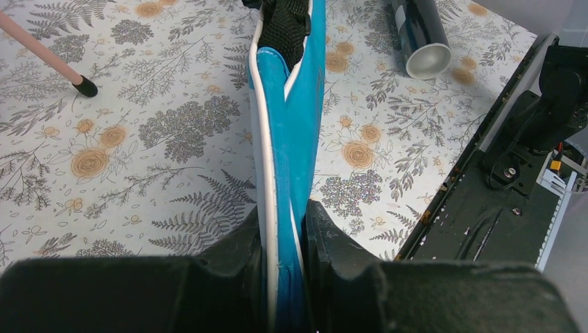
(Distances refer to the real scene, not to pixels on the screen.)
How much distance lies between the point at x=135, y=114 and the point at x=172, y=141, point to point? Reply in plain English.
Between the point at x=135, y=114 and the point at x=172, y=141, the distance is 65 millimeters.
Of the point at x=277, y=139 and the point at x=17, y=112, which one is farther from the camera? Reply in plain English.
Checking the point at x=17, y=112 against the point at x=277, y=139, the farther from the camera turns out to be the point at x=17, y=112.
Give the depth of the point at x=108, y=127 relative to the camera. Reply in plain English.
The depth of the point at x=108, y=127 is 369 millimeters.
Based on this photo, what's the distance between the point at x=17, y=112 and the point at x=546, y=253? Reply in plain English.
Straight-line distance, the point at x=17, y=112 to the point at x=546, y=253: 666 millimeters.
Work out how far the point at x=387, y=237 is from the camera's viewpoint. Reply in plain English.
From the look of it, the point at x=387, y=237 is 344 millimeters from the camera.
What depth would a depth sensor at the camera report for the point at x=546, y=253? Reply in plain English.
The point at x=546, y=253 sits 354 millimeters from the camera.
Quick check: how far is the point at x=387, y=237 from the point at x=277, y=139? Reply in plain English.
The straight-line distance between the point at x=387, y=237 and the point at x=277, y=139 is 286 millimeters.
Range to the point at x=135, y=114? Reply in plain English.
The point at x=135, y=114 sits 382 millimeters from the camera.
